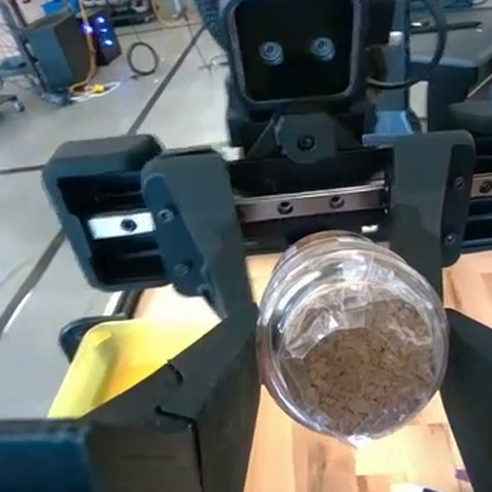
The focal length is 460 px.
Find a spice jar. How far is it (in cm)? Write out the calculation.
Location: (351, 335)
Endpoints: (264, 296), (440, 384)
Span in the image = sqrt((440 - 264)^2 + (384 - 296)^2) = 197 px
True span: about 3.8 cm
Depth = focal length * true span / span in the image = 460 * 3.8 / 197 = 8.9 cm
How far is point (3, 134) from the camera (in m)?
3.432
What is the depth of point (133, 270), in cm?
18.7
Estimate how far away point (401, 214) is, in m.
0.148
